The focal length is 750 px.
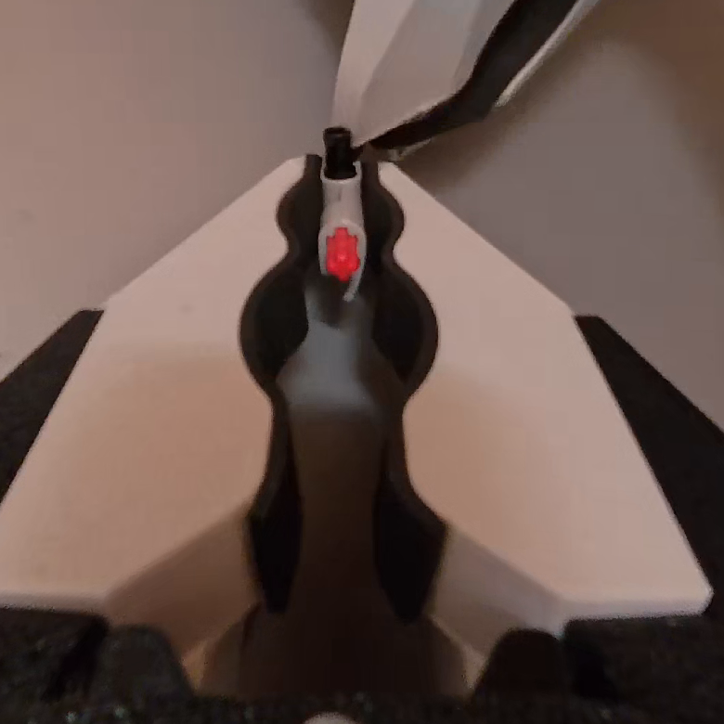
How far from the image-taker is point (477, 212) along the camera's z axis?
0.541 ft

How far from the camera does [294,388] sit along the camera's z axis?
0.144 meters

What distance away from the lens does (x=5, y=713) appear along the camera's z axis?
60 millimetres

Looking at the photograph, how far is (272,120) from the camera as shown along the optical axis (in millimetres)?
147

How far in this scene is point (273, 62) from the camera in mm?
148

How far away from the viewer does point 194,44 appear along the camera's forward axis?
141 mm
